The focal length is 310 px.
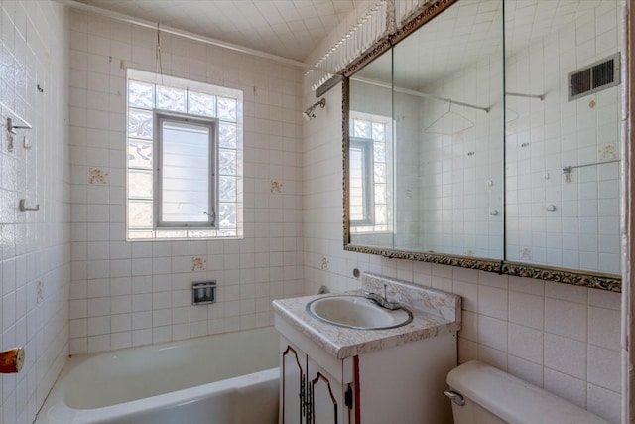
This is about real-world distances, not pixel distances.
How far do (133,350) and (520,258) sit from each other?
2.24 meters

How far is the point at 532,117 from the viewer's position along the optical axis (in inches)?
43.1

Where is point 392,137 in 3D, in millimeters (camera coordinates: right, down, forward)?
(421, -418, 1739)

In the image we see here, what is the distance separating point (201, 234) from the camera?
2.36m

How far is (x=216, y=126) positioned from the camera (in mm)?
2439

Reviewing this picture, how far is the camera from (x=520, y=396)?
93 centimetres

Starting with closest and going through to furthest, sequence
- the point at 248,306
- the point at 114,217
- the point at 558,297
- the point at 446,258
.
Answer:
1. the point at 558,297
2. the point at 446,258
3. the point at 114,217
4. the point at 248,306

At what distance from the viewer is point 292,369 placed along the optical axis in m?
1.38

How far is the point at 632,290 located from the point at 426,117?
1.42 m

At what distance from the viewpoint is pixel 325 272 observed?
2.27 m

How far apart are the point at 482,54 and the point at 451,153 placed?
0.42m

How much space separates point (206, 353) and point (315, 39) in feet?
7.84

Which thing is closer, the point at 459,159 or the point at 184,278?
the point at 459,159

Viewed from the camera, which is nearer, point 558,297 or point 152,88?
point 558,297

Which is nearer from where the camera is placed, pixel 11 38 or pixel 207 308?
pixel 11 38

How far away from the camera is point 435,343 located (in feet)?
3.90

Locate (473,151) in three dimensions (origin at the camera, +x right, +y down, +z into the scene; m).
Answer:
(0.67, -0.26, 1.33)

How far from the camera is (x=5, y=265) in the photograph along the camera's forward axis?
1.05 metres

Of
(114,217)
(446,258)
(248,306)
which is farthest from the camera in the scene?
(248,306)

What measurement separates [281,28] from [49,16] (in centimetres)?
127

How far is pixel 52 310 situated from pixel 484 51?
235 cm

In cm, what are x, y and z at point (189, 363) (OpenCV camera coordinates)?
(-87, 103, 211)

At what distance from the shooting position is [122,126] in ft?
6.67
